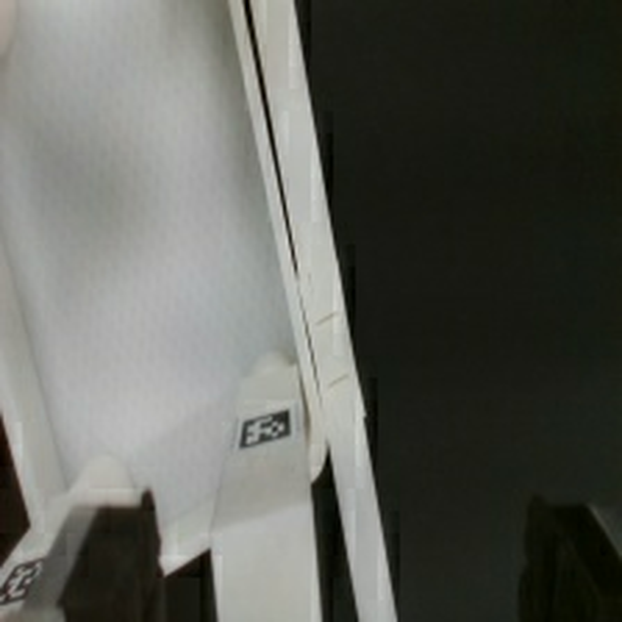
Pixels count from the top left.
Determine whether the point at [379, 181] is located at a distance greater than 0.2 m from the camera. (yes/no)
Yes.
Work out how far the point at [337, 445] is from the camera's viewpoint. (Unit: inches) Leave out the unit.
9.3
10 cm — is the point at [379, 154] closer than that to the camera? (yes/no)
No.
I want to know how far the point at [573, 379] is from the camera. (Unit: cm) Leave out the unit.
27.6
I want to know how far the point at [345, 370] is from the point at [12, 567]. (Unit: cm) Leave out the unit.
15.8
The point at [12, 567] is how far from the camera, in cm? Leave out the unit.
18.4
